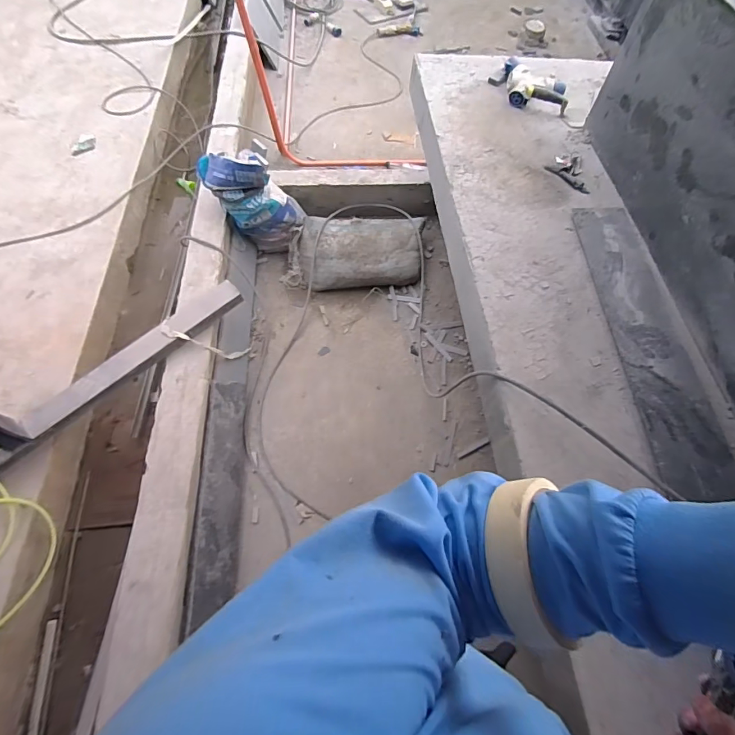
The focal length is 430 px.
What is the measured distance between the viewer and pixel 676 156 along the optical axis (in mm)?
858

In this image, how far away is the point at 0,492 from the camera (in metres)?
1.323

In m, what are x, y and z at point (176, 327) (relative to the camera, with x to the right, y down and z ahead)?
(-0.606, -0.140, 1.434)

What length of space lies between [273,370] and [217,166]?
2.515 feet

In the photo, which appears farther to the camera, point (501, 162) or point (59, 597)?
point (59, 597)

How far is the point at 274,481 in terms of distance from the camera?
1499 mm

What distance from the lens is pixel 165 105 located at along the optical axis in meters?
2.260

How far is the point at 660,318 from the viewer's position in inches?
34.33

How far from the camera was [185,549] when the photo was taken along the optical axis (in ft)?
4.079

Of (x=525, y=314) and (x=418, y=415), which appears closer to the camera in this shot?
(x=525, y=314)

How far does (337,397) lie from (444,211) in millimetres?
795

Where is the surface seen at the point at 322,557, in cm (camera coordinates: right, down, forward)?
(-2.4, 10.4, 26.1)

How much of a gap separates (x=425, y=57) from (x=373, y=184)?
0.561 metres

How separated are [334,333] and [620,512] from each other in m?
1.566

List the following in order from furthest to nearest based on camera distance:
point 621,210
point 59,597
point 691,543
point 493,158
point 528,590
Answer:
1. point 59,597
2. point 493,158
3. point 621,210
4. point 528,590
5. point 691,543

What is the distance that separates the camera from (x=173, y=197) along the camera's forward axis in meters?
2.232

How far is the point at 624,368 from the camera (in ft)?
2.743

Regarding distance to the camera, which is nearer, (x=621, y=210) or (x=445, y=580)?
(x=445, y=580)

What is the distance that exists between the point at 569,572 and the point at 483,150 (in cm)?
118.5

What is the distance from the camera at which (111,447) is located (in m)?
1.569

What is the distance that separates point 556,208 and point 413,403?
84.7 cm

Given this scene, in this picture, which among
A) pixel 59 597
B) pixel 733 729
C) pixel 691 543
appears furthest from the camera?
pixel 59 597

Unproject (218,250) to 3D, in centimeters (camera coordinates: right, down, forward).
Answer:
(-56.5, -45.5, 165.8)
